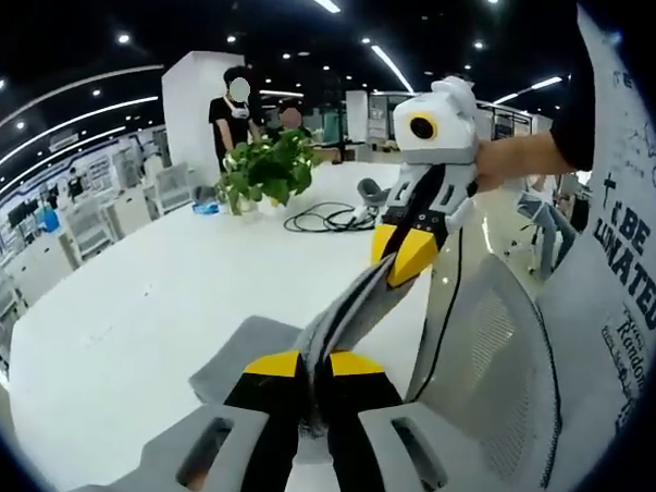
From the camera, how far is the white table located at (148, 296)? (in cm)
Somewhere near 43.7cm.

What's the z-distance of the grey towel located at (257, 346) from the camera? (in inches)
Looks like 13.3in.

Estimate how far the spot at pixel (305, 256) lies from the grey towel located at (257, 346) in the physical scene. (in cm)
That's roughly 28.2cm.

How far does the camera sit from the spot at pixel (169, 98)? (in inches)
Maybe 100.7in.

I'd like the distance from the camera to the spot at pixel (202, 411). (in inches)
Around 1.9in.

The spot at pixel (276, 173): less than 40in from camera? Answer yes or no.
yes

